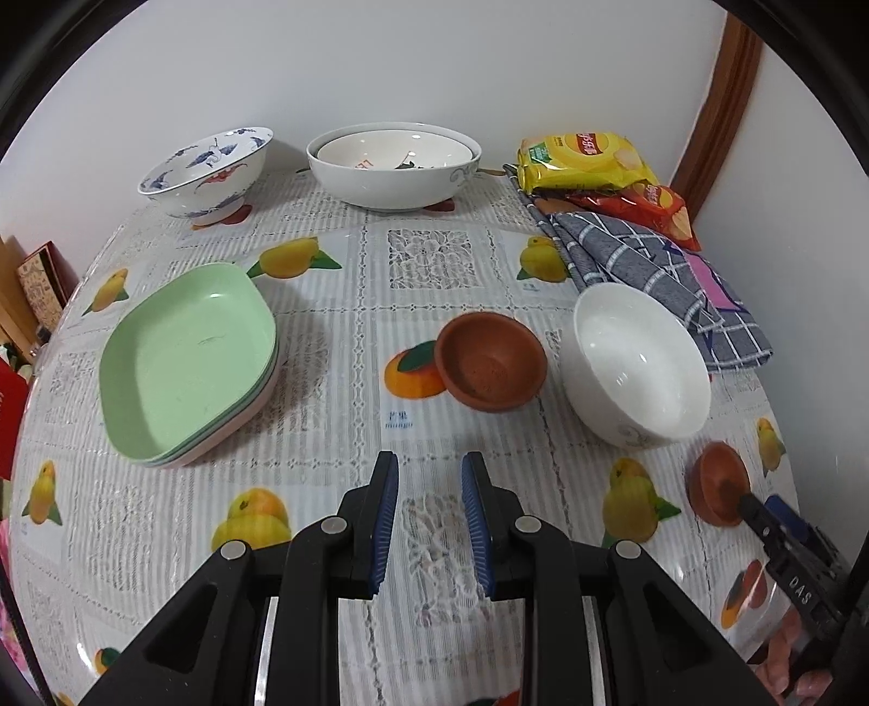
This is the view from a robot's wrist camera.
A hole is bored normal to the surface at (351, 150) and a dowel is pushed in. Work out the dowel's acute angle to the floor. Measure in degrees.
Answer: Approx. 32°.
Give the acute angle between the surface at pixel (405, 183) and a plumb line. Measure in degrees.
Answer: Approx. 19°.
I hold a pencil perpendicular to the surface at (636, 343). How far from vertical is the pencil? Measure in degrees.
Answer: Approx. 51°.
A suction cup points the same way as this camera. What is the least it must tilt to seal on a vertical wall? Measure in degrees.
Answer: Approx. 54°.
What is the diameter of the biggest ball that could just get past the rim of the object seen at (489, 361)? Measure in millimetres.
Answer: Approx. 63 millimeters.
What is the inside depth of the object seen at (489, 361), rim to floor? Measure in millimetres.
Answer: Approx. 20 millimeters.
